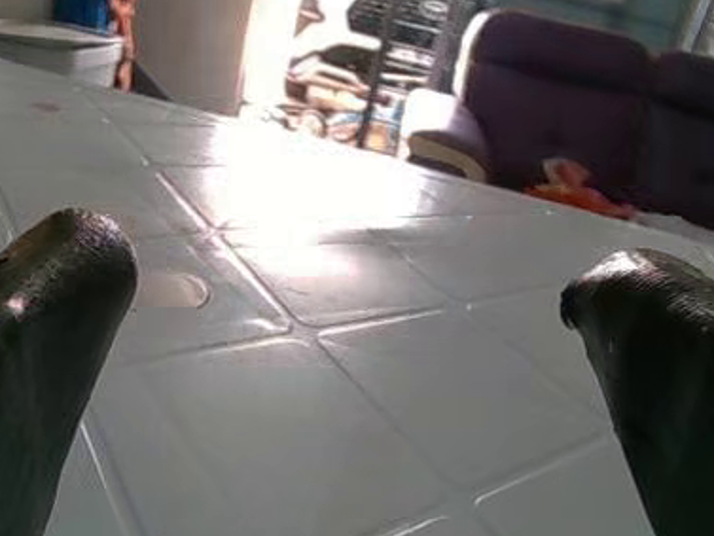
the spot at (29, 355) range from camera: 2.8 inches
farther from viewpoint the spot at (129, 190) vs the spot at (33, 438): the spot at (129, 190)
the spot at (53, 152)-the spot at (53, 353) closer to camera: the spot at (53, 353)
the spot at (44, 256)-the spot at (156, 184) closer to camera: the spot at (44, 256)
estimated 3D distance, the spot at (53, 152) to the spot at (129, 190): 2.6 inches
